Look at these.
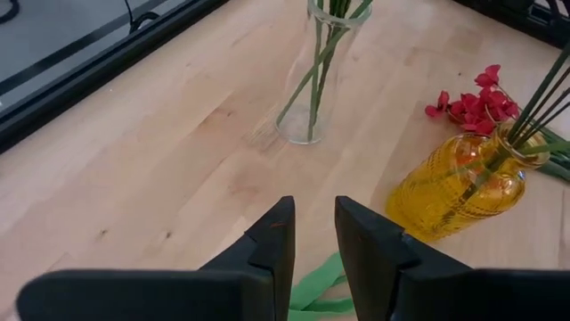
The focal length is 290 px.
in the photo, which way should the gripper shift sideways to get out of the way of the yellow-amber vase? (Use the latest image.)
left
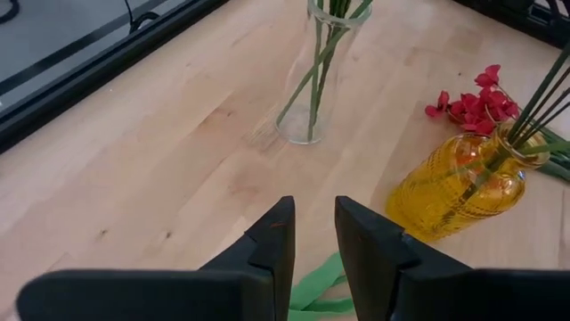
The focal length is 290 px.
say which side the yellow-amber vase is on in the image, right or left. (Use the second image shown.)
right
